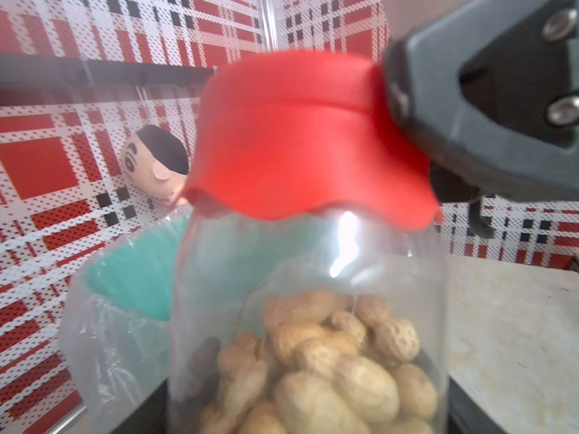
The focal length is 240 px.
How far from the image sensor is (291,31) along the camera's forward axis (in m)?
0.688

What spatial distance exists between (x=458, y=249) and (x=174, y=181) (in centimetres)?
70.1

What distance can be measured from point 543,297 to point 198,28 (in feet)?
2.811

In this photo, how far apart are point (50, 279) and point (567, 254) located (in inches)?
39.44

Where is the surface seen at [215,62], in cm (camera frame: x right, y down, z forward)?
(-17.3, -34.1, 58.4)

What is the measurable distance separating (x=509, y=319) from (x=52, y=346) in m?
0.758

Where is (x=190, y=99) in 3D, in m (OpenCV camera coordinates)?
(-0.215, -0.243, 0.552)

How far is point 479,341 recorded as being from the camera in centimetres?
37.4

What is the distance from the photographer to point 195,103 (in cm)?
56.1

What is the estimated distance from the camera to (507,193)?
0.063 m

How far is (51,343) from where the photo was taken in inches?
16.46

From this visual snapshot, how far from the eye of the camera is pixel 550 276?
45.9cm

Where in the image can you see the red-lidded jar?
(309, 300)

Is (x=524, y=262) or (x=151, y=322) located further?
(x=524, y=262)

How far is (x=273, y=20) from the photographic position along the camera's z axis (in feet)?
2.255

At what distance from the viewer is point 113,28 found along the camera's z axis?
1.383ft

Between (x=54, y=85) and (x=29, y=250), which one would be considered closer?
(x=54, y=85)

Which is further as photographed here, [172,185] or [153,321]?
[172,185]
